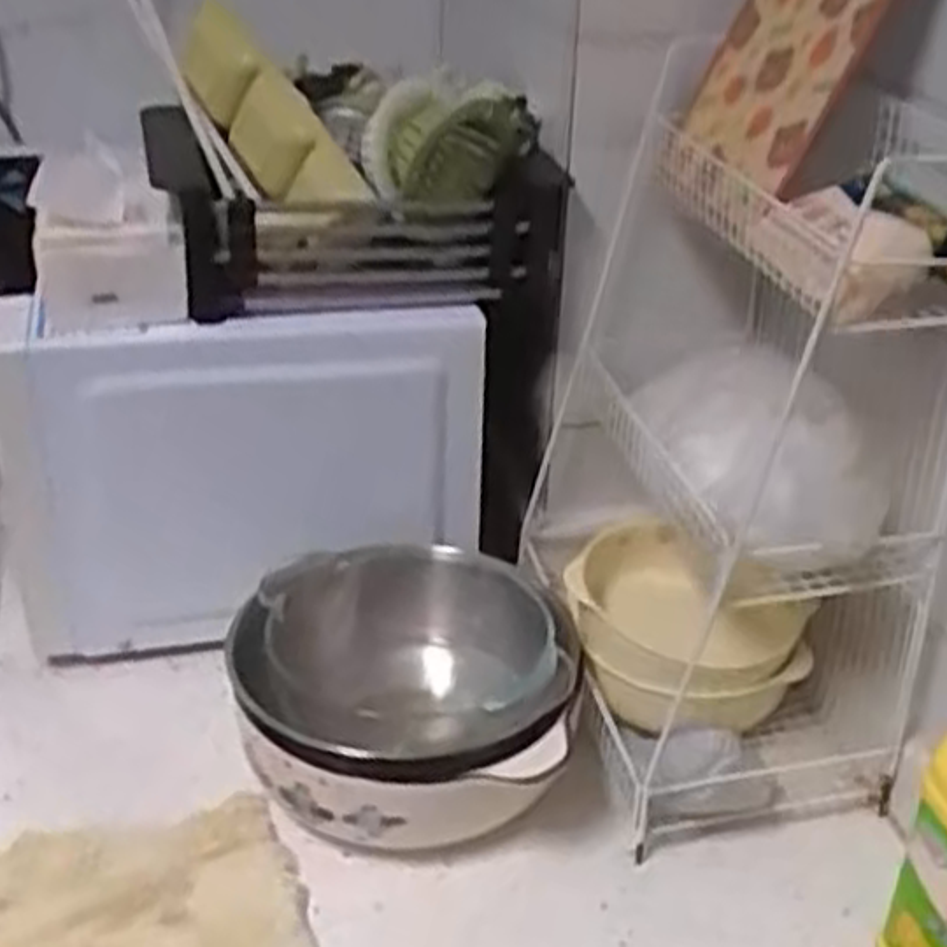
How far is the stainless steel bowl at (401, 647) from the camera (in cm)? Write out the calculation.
Edge pixels: (225, 655), (581, 655)
Physical size ≈ 23.9 cm
Size in the image = 581 − 225 = 356 px
Focal length ≈ 1260 px
Distance from the camera = focal length × physical size / size in the image = 1260 × 23.9 / 356 = 84.6 cm
